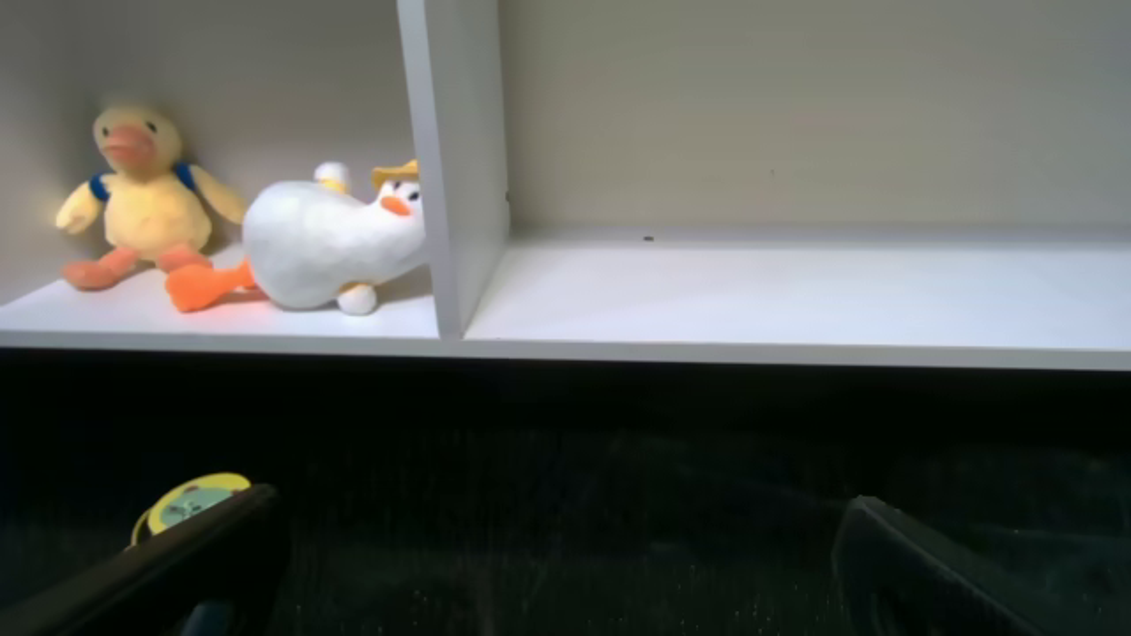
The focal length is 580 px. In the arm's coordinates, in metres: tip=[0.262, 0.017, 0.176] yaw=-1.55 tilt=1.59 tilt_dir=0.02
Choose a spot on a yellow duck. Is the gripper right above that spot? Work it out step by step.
Yellow duck: at (128, 177)
Where the gripper would land: below the image
Gap right in the image ≈ -0.310 m
Gap up in the image ≈ 0.322 m
Image right, in the arm's axes = (cos(yaw), sin(yaw)) = (cos(-1.55), sin(-1.55)) = (0.021, -1.000)
Image up, in the arm's axes = (-sin(yaw), cos(yaw)) = (1.000, 0.021)
Move = gap right × image right + gap up × image up = -0.310 × (0.021, -1.000) + 0.322 × (1.000, 0.021) = (0.315, 0.317) m
Target = tip + move = (0.262, 0.017) + (0.315, 0.317) = (0.577, 0.334) m
Length of the move = √(0.315² + 0.317²) = 0.447 m
Lined up (within 0.02 m)? 0.447 ≥ 0.02, so no
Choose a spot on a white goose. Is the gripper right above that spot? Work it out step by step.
White goose: at (327, 239)
Where the gripper would land: below the image
Gap right in the image ≈ -0.142 m
Gap up in the image ≈ 0.242 m
Image right, in the arm's axes = (cos(yaw), sin(yaw)) = (cos(-1.55), sin(-1.55)) = (0.021, -1.000)
Image up, in the arm's axes = (-sin(yaw), cos(yaw)) = (1.000, 0.021)
Move = gap right × image right + gap up × image up = -0.142 × (0.021, -1.000) + 0.242 × (1.000, 0.021) = (0.239, 0.147) m
Target = tip + move = (0.262, 0.017) + (0.239, 0.147) = (0.501, 0.164) m
Length of the move = √(0.239² + 0.147²) = 0.281 m
Lined up (within 0.02 m)? 0.281 ≥ 0.02, so no
